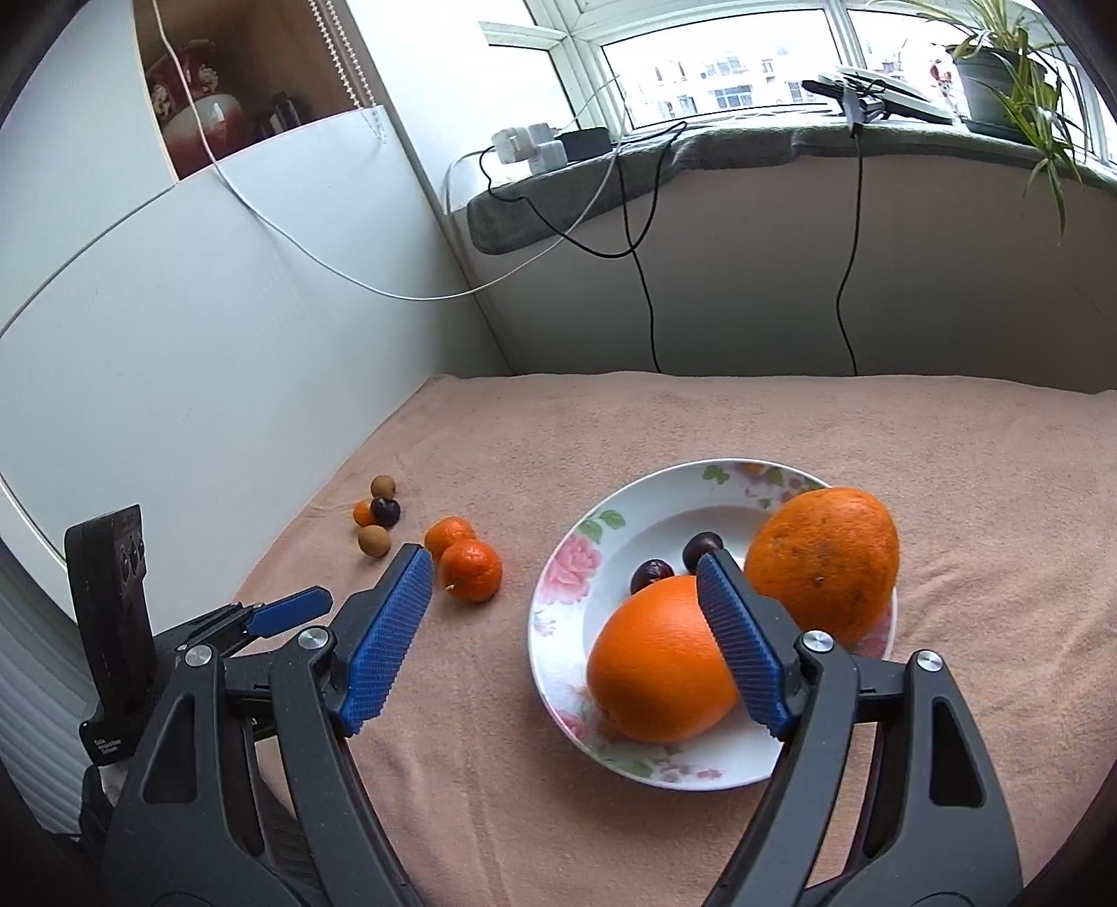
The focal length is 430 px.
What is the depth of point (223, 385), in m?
0.322
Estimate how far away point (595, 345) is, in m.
0.561
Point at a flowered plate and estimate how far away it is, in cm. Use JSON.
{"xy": [653, 515], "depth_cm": 24.2}
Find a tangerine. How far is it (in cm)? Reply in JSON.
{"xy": [657, 672], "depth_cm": 12.8}
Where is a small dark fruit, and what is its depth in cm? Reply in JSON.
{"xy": [696, 543], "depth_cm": 21.4}
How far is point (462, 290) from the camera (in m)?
0.594
